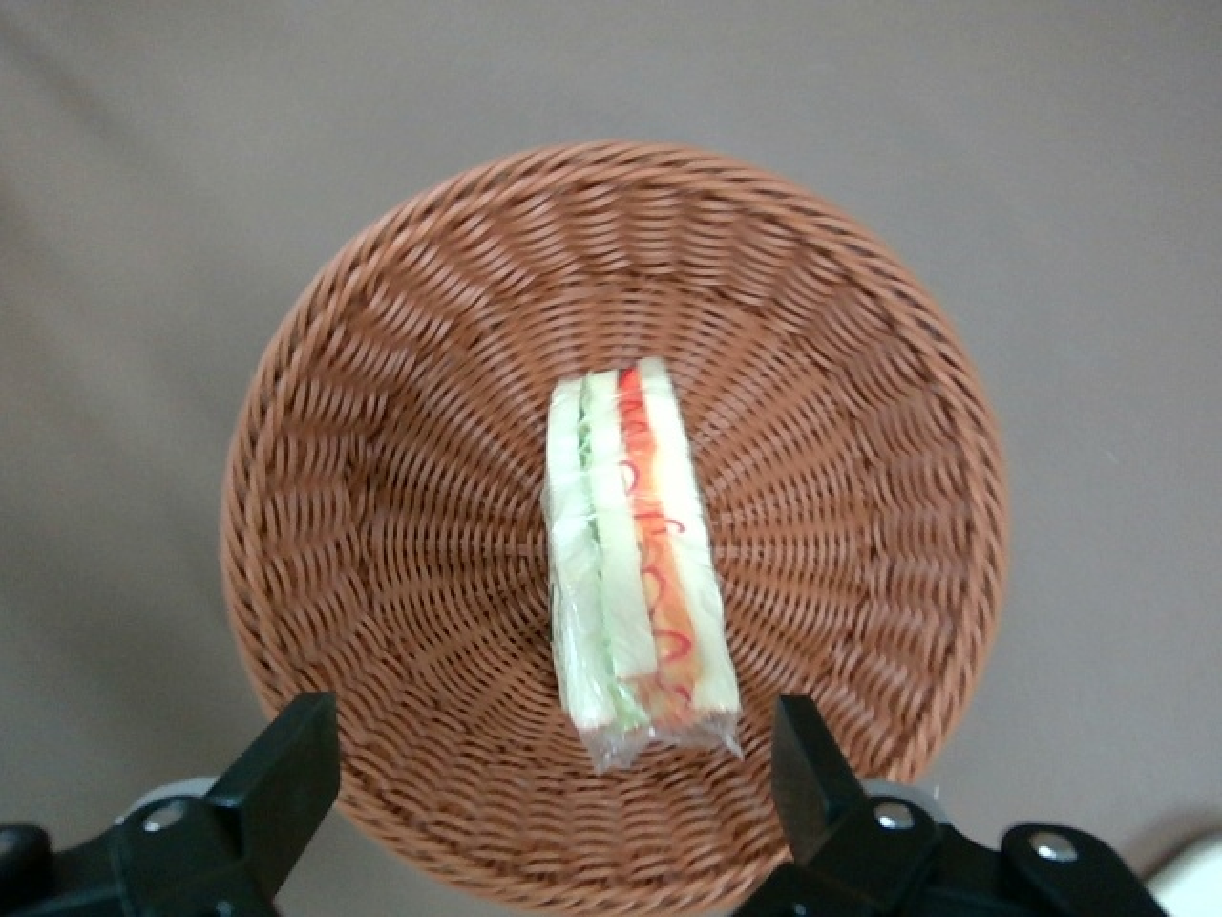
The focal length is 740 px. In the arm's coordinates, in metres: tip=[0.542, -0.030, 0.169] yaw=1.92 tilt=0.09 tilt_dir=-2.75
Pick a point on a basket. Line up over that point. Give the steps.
Basket: at (384, 478)
Spot straight below the gripper: (574, 634)
Error right in the image: about -0.086 m
Error up in the image: about 0.037 m
Image right, in the arm's axes = (cos(yaw), sin(yaw)) = (cos(1.92), sin(1.92)) = (-0.342, 0.940)
Image up, in the arm's axes = (-sin(yaw), cos(yaw)) = (-0.940, -0.342)
Move = error right * image right + error up * image up = -0.086 * (-0.342, 0.940) + 0.037 * (-0.940, -0.342) = (-0.005, -0.093) m
New position = tip + move = (0.542, -0.030) + (-0.005, -0.093) = (0.537, -0.123) m
Length of the move = sqrt((-0.005)^2 + (-0.093)^2) = 0.093 m
Already lined up (within 0.02 m)? 0.093 >= 0.02, so no
